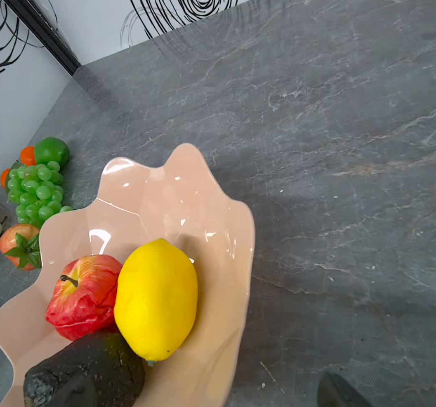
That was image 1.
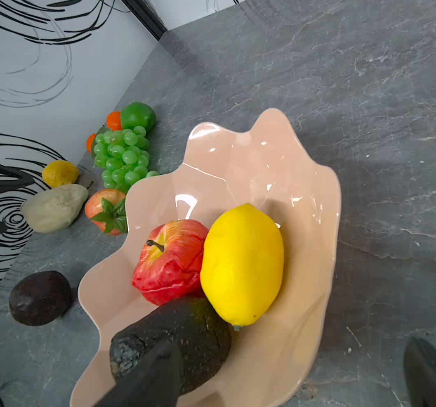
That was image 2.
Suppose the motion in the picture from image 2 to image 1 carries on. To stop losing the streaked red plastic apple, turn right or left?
left
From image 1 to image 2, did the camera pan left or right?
left
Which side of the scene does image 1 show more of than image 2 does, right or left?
right
